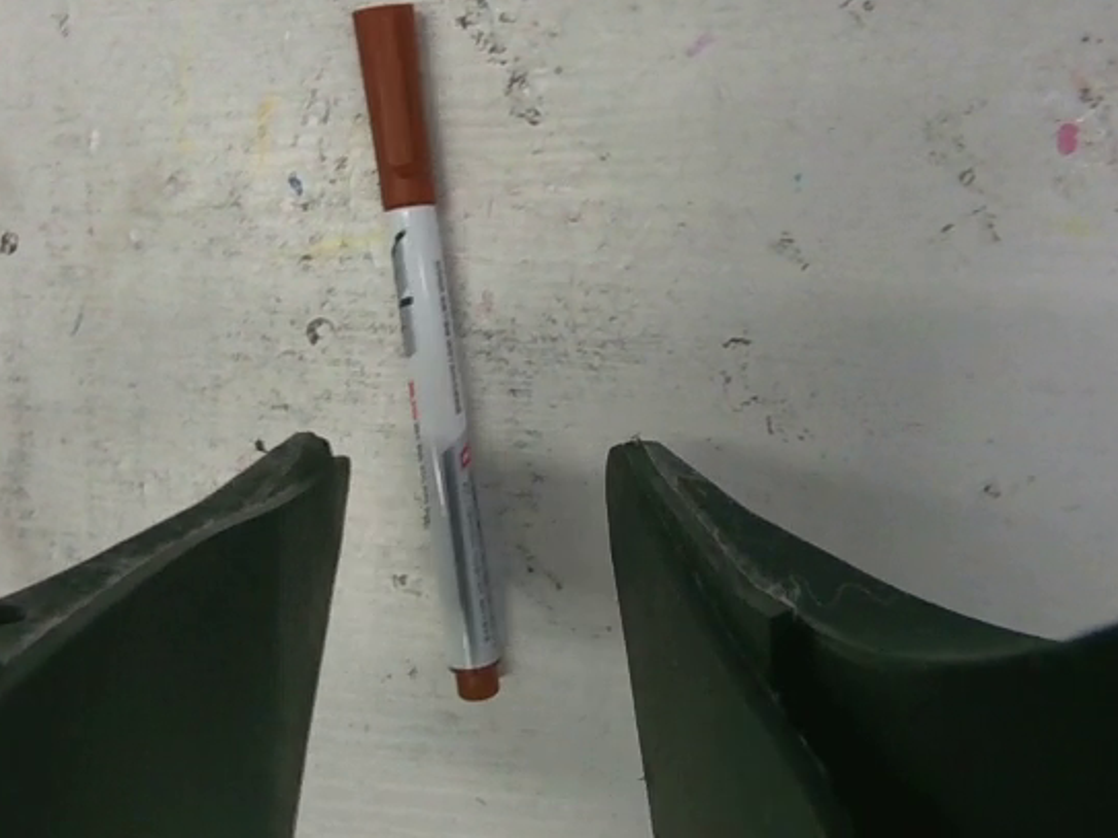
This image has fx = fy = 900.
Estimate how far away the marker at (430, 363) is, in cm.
18.3
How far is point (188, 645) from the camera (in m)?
0.073
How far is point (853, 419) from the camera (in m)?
0.171
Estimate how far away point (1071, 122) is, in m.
0.160
